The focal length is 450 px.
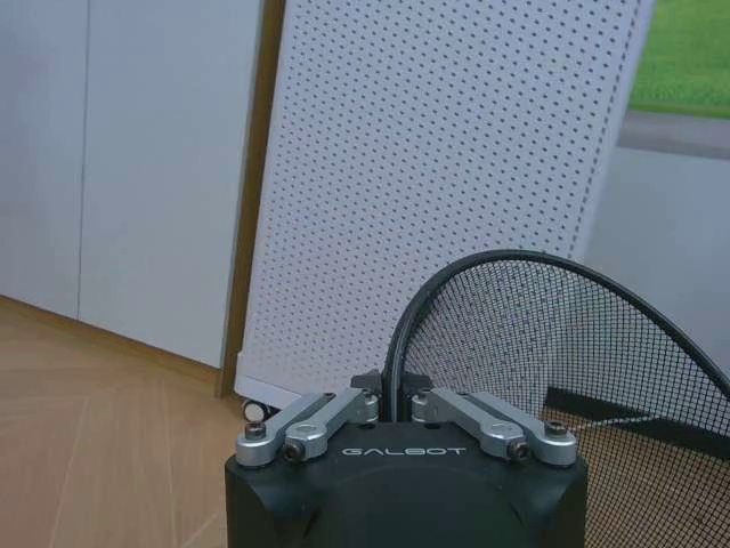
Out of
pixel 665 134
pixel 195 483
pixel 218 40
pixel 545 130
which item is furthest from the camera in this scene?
pixel 665 134

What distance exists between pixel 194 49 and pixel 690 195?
1104 millimetres

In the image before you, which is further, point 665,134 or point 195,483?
point 665,134

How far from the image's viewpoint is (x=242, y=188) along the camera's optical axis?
2.775 feet

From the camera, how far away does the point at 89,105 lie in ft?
3.06

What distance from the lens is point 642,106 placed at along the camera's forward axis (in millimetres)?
1020

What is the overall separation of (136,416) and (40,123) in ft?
2.25

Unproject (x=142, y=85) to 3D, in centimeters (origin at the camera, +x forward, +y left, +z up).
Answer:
(88.2, 44.4, 38.6)

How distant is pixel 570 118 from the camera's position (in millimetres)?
620

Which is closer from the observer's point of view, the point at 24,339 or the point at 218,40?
the point at 218,40

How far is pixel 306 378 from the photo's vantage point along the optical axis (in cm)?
82.0

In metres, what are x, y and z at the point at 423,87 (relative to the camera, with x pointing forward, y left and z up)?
(0.679, -0.088, 0.292)

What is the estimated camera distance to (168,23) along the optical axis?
840 millimetres

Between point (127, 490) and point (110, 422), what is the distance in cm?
19.2

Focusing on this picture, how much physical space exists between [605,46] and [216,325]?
809 millimetres

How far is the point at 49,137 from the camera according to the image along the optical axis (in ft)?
3.23

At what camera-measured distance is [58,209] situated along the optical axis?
1.01 m
